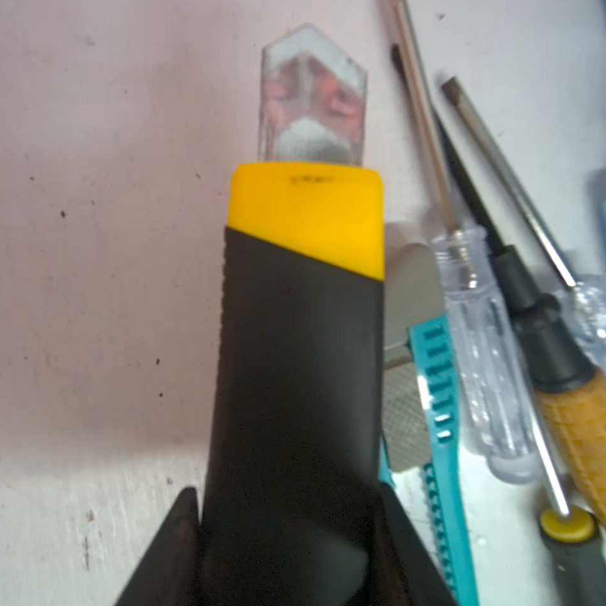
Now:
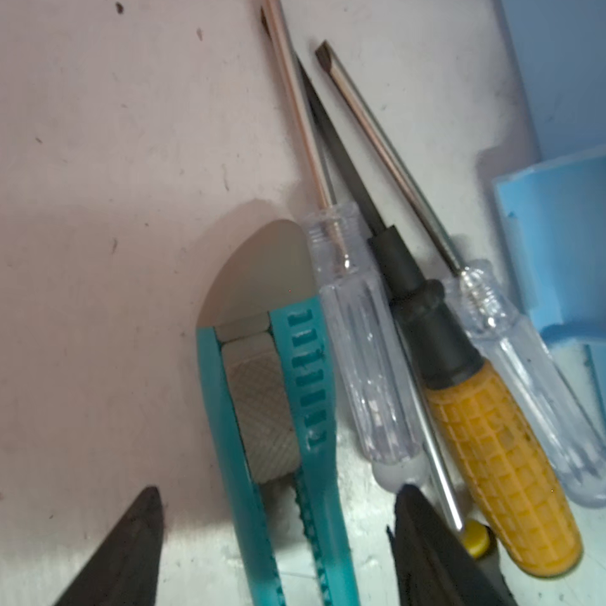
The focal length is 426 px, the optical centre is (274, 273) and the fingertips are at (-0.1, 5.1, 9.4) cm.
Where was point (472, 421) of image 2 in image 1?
[586, 423]
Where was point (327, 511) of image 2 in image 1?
[451, 497]
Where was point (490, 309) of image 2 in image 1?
[601, 321]
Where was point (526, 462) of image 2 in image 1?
out of view
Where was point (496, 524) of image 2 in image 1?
[602, 512]
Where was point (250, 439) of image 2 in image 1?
[391, 437]
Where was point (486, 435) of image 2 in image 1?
[599, 435]
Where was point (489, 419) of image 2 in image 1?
[603, 421]
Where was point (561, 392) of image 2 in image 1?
out of view
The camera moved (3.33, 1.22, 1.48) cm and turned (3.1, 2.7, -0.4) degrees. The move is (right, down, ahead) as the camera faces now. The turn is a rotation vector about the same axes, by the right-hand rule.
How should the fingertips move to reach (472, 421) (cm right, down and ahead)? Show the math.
Same point in image 1: (586, 423)
Lens distortion: small
With the camera's turn undone = (586, 423) rotated by (-3.1, -2.7, 0.4) degrees = (561, 446)
Parallax in x = 561 - 472 = 89 px
Pixels from centre = 561 - 274 = 287 px
Depth = (focal length * move right - pixels from centre * move ahead) / parallax = (426 * 3.33 - 287 * 1.48) / 89 = (1418.58 - 424.76) / 89 = 993.82 / 89 = 11.2 cm
Right of the camera ~ 5.2 cm
Down from the camera ~ 3.7 cm
From the fingertips = (right, down, depth) - fingertips = (5.2, 3.7, 11.2) - (-0.1, 5.1, 9.4) = (5.3, -1.4, 1.8) cm
Between the fingers? no
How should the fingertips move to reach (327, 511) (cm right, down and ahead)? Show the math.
Same point in image 1: (451, 497)
Lens distortion: small
With the camera's turn undone = (451, 497) rotated by (-3.1, -2.7, 0.4) degrees = (431, 524)
Parallax in x = 431 - 327 = 104 px
Pixels from centre = 431 - 274 = 157 px
Depth = (focal length * move right - pixels from centre * move ahead) / parallax = (426 * 3.33 - 157 * 1.48) / 104 = (1418.58 - 232.36) / 104 = 1186.22 / 104 = 11.4 cm
Right of the camera ~ 1.4 cm
Down from the camera ~ 6.0 cm
From the fingertips = (right, down, depth) - fingertips = (1.4, 6.0, 11.4) - (-0.1, 5.1, 9.4) = (1.5, 0.9, 2.0) cm
Between the fingers? maybe
